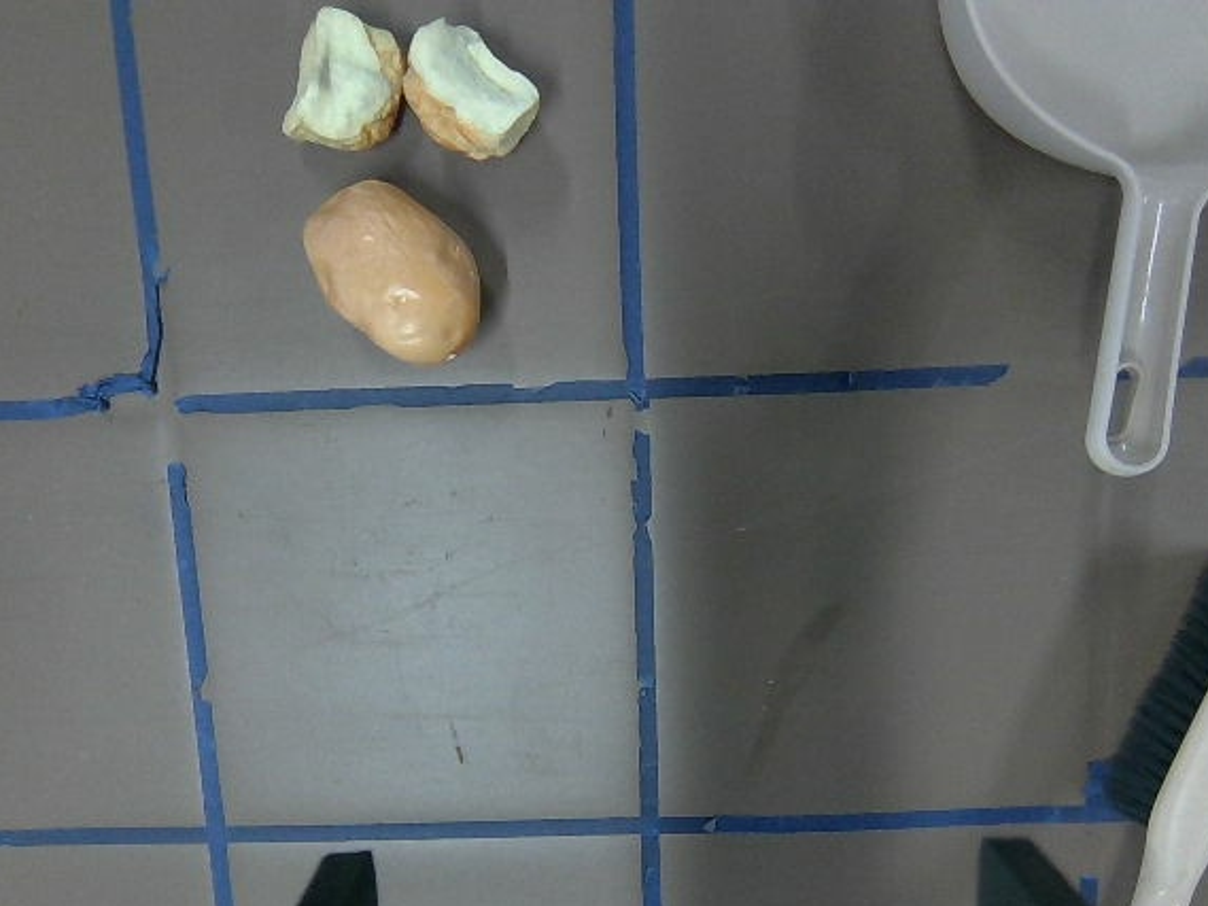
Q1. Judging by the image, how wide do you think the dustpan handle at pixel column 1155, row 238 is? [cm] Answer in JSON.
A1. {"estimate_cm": 3.2}

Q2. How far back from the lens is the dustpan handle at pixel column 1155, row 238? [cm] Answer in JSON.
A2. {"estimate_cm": 41.4}

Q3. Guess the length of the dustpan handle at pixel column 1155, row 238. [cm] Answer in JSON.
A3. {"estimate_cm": 12.4}

